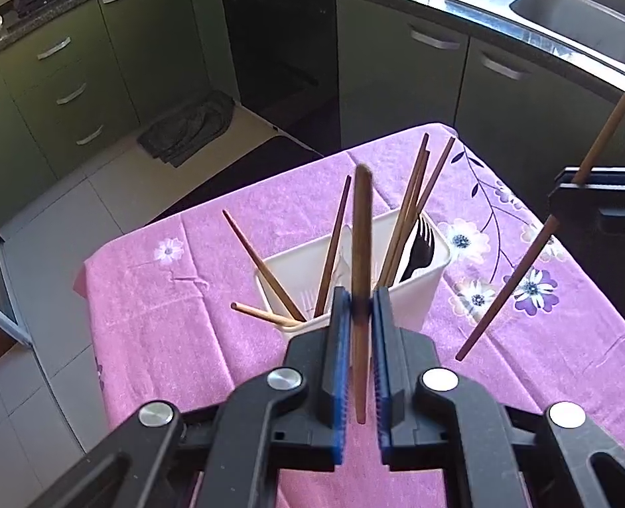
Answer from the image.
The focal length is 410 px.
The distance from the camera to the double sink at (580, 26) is 80.2 centimetres.
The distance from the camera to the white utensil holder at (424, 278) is 29.9 centimetres.
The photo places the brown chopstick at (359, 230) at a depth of 12.7 centimetres.
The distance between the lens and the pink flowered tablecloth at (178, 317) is 46.4 centimetres.
